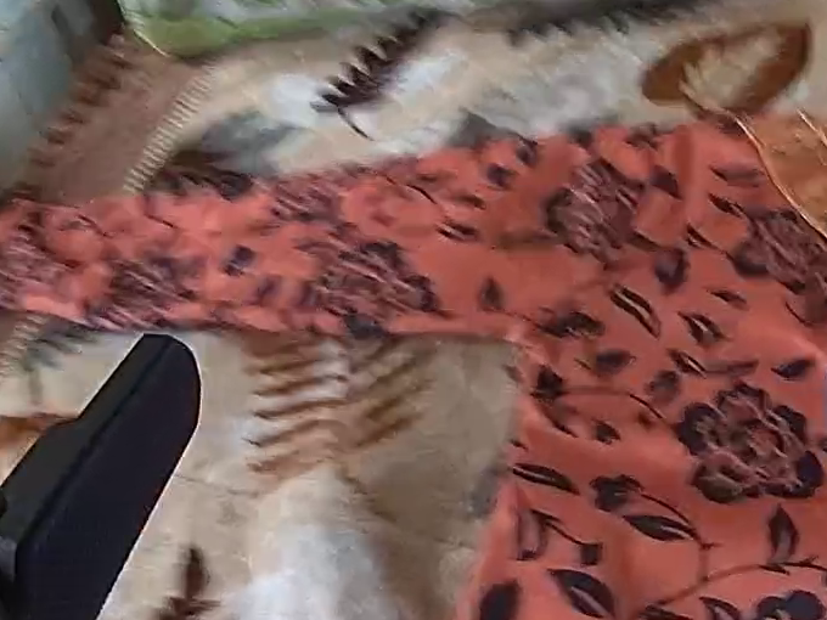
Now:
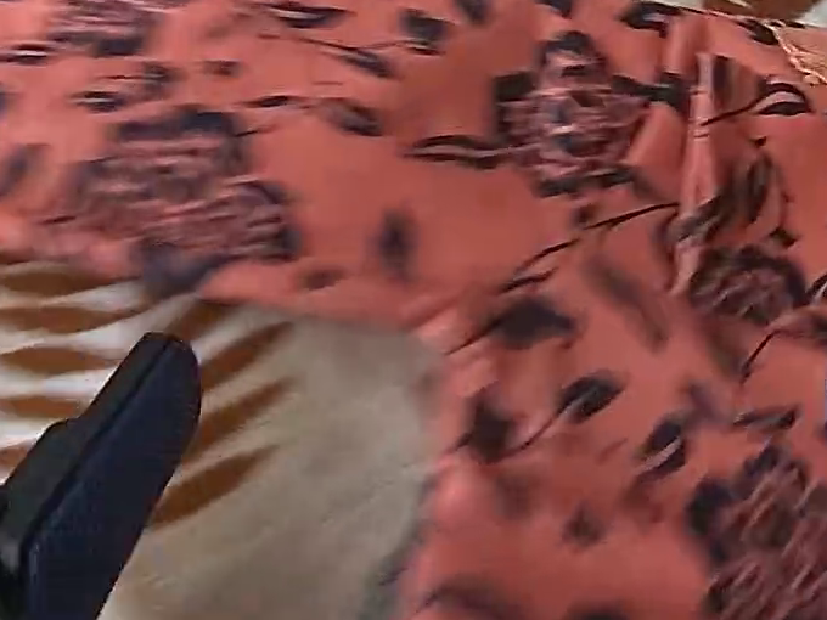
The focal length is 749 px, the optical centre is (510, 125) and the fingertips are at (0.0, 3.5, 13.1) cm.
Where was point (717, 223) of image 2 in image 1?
[700, 256]
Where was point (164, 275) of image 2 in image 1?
[359, 330]
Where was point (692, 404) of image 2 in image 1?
[684, 361]
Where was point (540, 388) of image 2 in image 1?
[578, 360]
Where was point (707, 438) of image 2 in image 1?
[694, 379]
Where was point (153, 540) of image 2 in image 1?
[355, 456]
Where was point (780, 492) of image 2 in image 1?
[750, 409]
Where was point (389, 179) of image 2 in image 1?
[485, 262]
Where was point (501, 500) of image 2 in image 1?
[553, 420]
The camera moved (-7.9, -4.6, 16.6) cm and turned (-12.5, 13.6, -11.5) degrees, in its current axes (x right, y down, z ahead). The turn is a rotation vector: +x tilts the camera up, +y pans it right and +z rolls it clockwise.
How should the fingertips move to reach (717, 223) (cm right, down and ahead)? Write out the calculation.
In image 1: (700, 256)
Lens distortion: small
Corrected for the turn = (700, 256) rotated by (12.5, -13.6, 11.5) degrees = (505, 106)
Parallax in x = 505 - 717 = -212 px
Pixels from centre = 505 - 510 = -5 px
Depth = (focal length × move right - pixels from centre × move ahead) / parallax = (749 × (-7.9) - (-5) × 16.6) / (-212) = (-5917.1 - (-83)) / (-212) = -5834.1 / (-212) = 27.5 cm
Right of the camera ≈ 7.9 cm
Down from the camera ≈ 3.7 cm
From the fingertips = (right, down, depth) - fingertips = (7.9, 3.7, 27.5) - (0.0, 3.5, 13.1) = (7.9, 0.2, 14.4) cm
Is that point where the fingertips would close? no
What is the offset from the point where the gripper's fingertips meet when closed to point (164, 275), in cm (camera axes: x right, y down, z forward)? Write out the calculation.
In image 1: (359, 330)
Lens distortion: large, but it has little effect on this depth
Corrected for the turn = (359, 330) rotated by (12.5, -13.6, 11.5) degrees = (145, 118)
Parallax in y = 118 - 275 = -157 px
Pixels from centre = 118 - 125 = -7 px
Depth = (focal length × move down - pixels from centre × move ahead) / parallax = (749 × (-4.6) - (-7) × 16.6) / (-157) = (-3445.4 - (-116.2)) / (-157) = -3329.2 / (-157) = 21.2 cm
Right of the camera ≈ -10.8 cm
Down from the camera ≈ 4.7 cm
From the fingertips = (right, down, depth) - fingertips = (-10.8, 4.7, 21.2) - (0.0, 3.5, 13.1) = (-10.8, 1.2, 8.1) cm
Is that point where the fingertips would close? no
